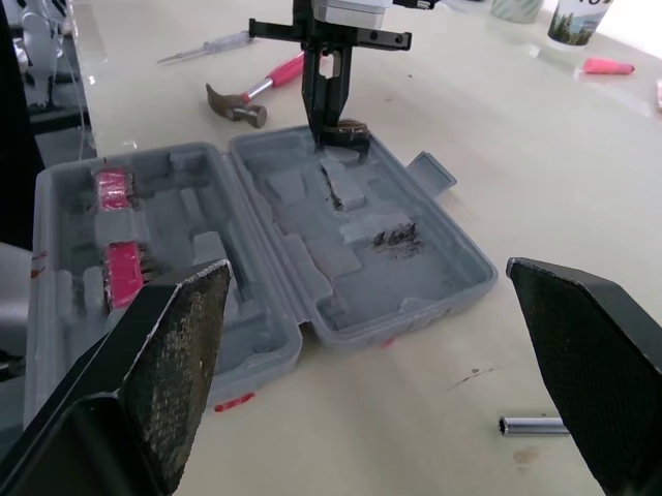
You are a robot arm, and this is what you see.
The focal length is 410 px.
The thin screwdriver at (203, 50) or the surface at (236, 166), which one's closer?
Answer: The surface at (236, 166).
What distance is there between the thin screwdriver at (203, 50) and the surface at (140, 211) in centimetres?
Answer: 29.9 centimetres.
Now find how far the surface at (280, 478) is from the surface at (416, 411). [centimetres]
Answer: 7.3 centimetres.
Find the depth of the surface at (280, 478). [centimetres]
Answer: 17.9 centimetres.
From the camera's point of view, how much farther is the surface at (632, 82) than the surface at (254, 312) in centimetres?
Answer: 32.8 centimetres.
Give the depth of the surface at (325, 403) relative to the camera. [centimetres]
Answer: 20.4 centimetres.
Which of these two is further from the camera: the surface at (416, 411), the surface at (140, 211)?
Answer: The surface at (140, 211).
